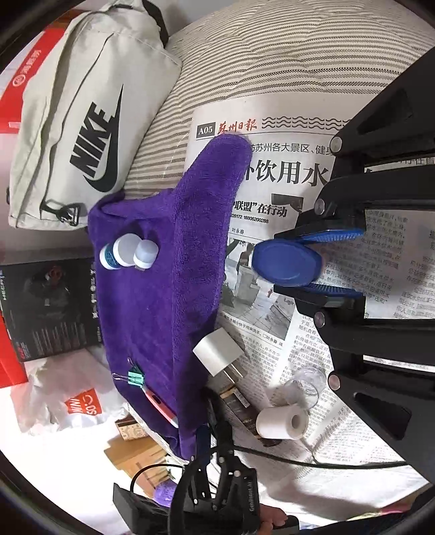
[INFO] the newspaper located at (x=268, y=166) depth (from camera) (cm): 12.6
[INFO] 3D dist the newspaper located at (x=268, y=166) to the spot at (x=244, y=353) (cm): 14.3
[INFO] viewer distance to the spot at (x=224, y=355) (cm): 14.2
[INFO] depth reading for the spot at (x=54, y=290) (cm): 28.2
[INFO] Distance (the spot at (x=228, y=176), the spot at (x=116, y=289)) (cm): 24.9
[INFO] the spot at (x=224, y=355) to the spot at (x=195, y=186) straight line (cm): 12.1
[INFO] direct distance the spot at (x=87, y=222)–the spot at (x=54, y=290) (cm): 16.5
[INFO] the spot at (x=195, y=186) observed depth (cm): 12.5
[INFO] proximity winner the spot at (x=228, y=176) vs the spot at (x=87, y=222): spot at (x=228, y=176)
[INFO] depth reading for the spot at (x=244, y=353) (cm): 15.7
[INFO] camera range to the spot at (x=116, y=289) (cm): 28.2
